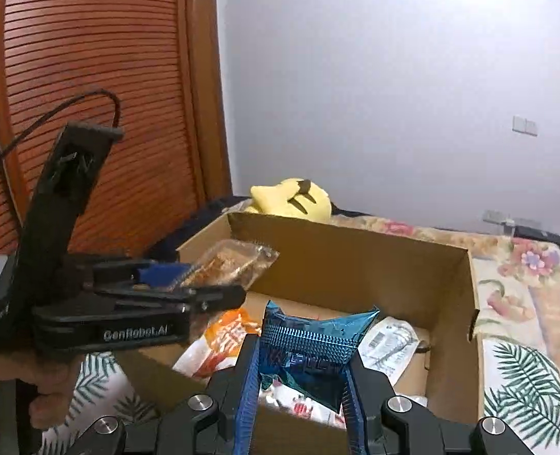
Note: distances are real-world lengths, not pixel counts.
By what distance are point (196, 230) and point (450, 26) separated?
1.72 meters

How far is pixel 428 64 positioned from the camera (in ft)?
4.89

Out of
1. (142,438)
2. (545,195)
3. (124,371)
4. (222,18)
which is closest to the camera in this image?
(142,438)

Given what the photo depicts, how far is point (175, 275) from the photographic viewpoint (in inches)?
9.15

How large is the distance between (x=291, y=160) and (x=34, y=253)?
2.10m

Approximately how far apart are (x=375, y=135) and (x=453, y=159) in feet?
1.66

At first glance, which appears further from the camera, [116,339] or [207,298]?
[207,298]

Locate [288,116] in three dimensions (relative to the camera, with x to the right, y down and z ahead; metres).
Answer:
(0.049, -0.743, 2.012)

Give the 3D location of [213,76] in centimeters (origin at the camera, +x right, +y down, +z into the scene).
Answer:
(-44.9, -100.8, 189.8)

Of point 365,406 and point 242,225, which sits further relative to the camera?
point 242,225

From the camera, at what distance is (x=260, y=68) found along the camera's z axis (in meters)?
1.94

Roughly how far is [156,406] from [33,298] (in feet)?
0.74

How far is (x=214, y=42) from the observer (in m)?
1.84

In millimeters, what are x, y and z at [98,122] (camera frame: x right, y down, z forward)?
(-526, -318, 774)

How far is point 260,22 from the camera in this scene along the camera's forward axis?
5.829 feet

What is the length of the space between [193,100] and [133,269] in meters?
1.05

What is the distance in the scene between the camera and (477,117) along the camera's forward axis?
149.3 centimetres

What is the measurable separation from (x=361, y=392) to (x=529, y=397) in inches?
13.17

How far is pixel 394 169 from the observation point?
1.87 metres

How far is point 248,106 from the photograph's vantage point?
209.9 cm

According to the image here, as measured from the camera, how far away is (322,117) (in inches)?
75.54

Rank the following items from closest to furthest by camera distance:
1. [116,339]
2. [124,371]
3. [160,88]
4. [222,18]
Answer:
[116,339], [124,371], [160,88], [222,18]

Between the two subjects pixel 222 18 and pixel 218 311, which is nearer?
pixel 218 311
